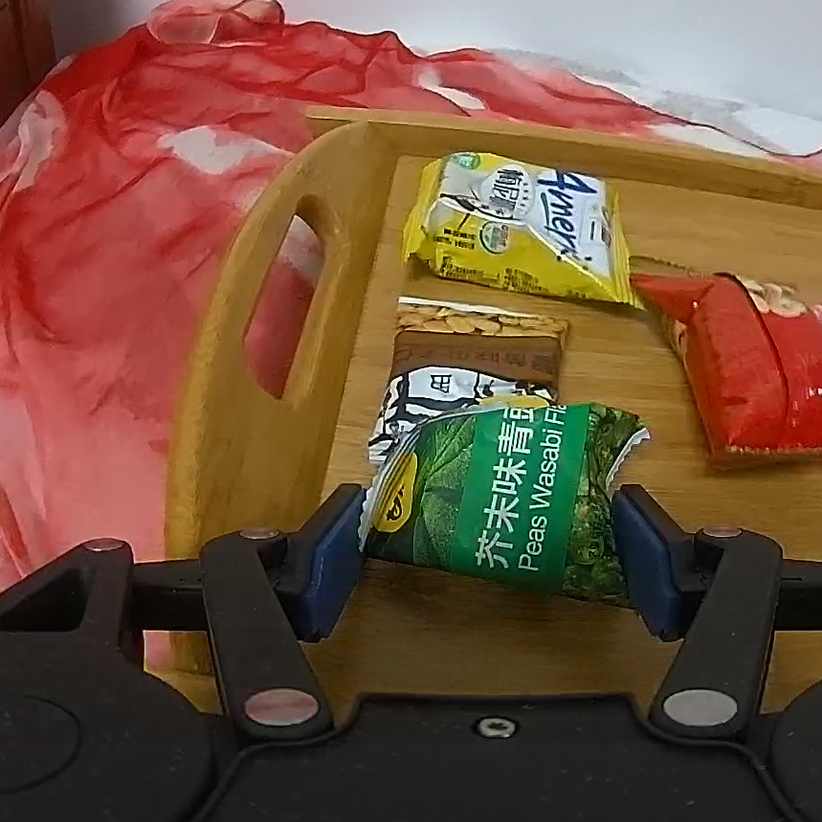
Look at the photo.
From the camera's viewpoint, the farther of the yellow packet located at (520, 228) and the brown seed packet located at (476, 347) is the yellow packet.
The physical width of the yellow packet located at (520, 228) comes out to 7.8cm.
From the viewpoint of this photo, the red patterned cloth is 27.2cm away.
The estimated depth of the red packet located at (747, 376) from the camera is 18.3cm.
